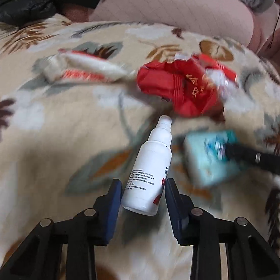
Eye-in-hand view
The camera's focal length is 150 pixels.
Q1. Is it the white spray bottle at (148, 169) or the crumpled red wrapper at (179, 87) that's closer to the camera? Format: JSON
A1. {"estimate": "white spray bottle"}

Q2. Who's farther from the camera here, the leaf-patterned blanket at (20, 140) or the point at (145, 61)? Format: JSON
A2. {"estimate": "point at (145, 61)"}

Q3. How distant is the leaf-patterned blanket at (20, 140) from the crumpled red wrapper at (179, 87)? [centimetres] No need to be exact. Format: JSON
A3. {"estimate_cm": 17}

